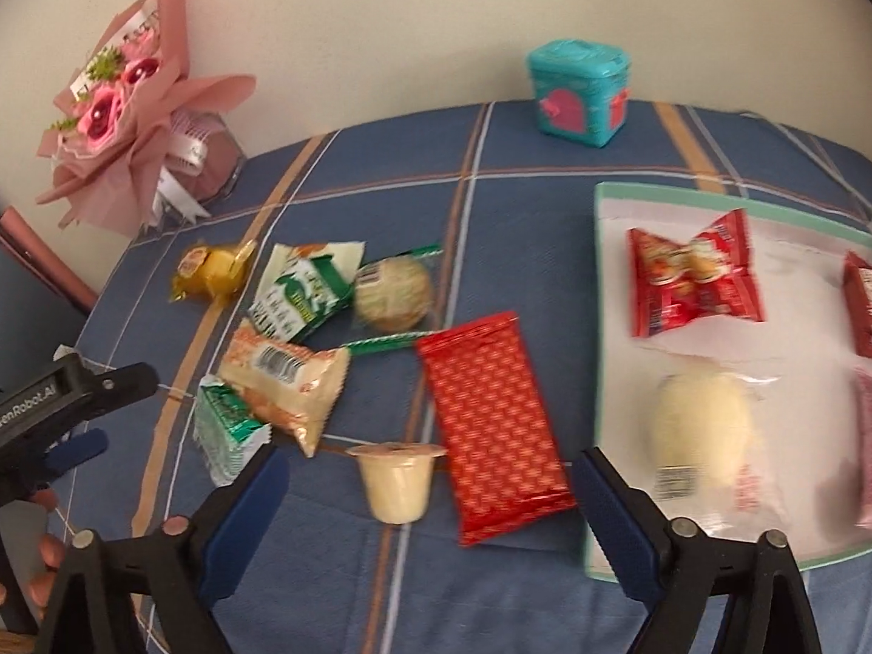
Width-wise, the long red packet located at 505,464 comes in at 54 millimetres.
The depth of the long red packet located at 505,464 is 172 millimetres.
